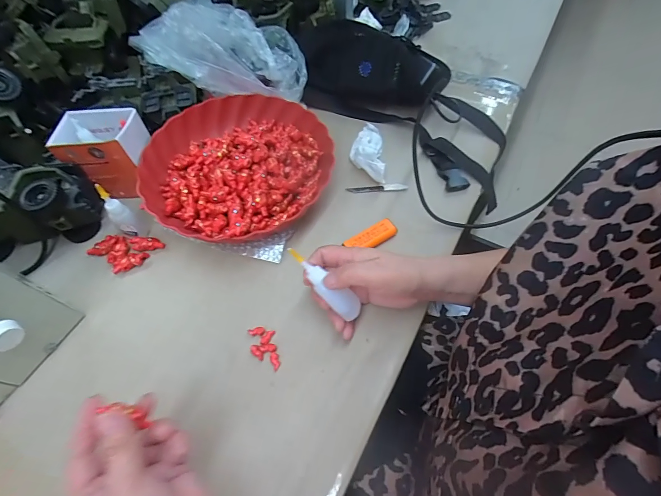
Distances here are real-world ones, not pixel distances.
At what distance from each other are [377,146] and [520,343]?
33.1 cm

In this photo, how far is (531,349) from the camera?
0.229 m

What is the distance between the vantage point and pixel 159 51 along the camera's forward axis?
0.453 metres

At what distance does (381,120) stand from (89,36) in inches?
16.98

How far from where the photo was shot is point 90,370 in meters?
0.341

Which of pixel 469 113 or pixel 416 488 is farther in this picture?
pixel 469 113

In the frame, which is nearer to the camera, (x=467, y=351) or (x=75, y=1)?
(x=467, y=351)

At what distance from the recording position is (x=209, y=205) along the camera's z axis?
0.407 meters

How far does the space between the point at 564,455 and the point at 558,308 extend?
102mm

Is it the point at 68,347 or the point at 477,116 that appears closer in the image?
the point at 68,347

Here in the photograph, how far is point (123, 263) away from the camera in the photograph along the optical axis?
1.336ft

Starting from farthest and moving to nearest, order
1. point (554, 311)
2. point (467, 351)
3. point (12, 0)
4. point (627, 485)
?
point (12, 0)
point (467, 351)
point (554, 311)
point (627, 485)

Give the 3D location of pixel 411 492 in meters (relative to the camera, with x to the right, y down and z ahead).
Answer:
(0.093, 0.279, 0.383)

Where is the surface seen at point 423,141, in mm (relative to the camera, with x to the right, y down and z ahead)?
(136, -156, 488)

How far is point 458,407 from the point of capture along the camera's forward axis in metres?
0.256

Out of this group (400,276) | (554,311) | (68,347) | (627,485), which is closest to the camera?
(627,485)

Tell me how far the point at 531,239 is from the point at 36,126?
2.097 feet

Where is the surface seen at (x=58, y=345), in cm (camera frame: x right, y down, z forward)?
(-29.7, 10.7, 36.3)

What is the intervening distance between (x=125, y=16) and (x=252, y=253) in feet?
1.558

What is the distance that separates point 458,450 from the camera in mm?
225

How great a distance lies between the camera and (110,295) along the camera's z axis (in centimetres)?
39.1

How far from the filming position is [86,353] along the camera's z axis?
1.158 ft

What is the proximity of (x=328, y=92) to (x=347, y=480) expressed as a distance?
1.711 feet
